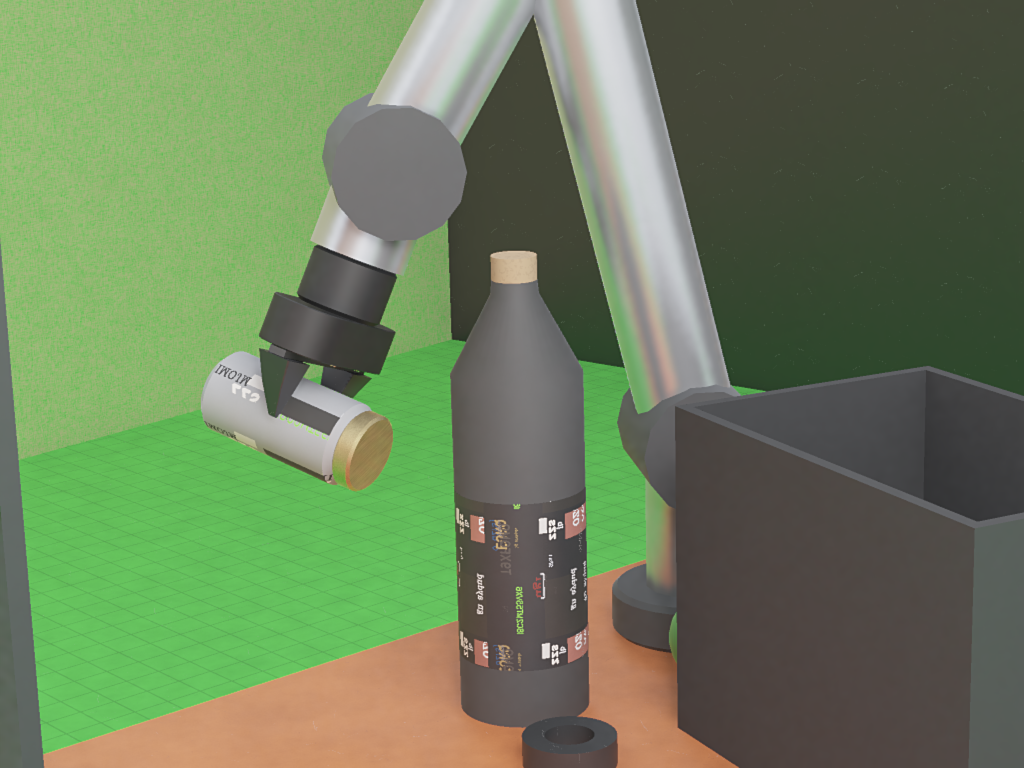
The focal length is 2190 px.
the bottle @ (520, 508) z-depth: 1.42 metres
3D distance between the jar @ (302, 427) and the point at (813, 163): 3.21 metres
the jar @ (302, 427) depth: 1.51 metres
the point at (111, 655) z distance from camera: 3.31 metres
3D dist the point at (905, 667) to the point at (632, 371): 0.42 metres
